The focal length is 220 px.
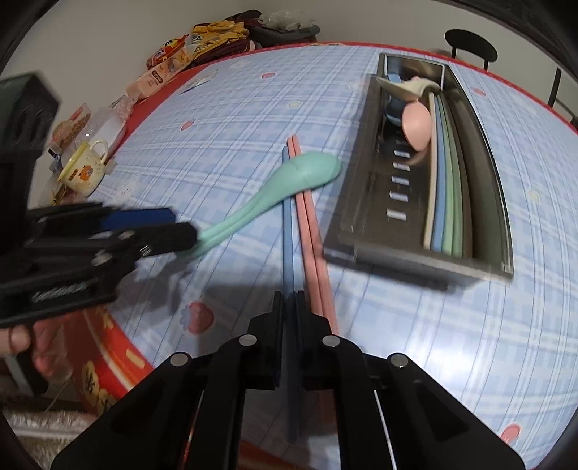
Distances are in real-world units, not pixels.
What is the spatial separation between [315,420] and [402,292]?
0.090 metres

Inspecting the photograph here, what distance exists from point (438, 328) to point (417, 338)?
1.5 centimetres

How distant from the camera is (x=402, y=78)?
210 millimetres

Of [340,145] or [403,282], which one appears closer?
[403,282]

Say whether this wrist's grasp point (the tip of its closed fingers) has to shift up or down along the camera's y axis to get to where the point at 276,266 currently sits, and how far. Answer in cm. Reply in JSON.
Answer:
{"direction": "up", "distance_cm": 2.0}

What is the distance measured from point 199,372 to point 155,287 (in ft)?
0.416

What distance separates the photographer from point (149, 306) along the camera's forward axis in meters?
0.157

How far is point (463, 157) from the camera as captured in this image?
13.7cm

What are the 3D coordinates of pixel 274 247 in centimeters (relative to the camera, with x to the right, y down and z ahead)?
(-0.9, 0.5, 15.1)

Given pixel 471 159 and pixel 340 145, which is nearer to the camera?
pixel 471 159

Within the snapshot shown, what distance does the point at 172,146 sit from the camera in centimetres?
26.4

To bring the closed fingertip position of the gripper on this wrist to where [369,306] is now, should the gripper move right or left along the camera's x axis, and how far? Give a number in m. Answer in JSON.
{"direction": "right", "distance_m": 0.046}

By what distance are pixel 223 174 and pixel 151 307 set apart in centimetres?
13.9

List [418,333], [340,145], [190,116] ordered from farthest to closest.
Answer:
1. [190,116]
2. [340,145]
3. [418,333]

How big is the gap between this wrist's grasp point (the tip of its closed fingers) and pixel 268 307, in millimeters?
15

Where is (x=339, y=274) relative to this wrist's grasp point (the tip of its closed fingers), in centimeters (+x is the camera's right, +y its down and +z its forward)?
(3.0, -1.6, 0.2)

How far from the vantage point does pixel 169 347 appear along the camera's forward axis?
136mm

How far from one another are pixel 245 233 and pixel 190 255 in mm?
49

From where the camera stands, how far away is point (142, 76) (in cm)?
46.9

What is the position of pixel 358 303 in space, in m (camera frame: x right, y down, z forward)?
(0.041, 0.036, 0.121)

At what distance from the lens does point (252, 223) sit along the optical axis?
0.165 metres

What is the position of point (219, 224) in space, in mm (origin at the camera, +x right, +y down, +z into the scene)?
(-52, -12, 165)

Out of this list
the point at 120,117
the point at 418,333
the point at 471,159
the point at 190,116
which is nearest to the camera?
the point at 418,333

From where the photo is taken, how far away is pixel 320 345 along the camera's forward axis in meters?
0.077

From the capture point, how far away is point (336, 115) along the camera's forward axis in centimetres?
20.3

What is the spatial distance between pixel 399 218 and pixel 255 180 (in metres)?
0.119
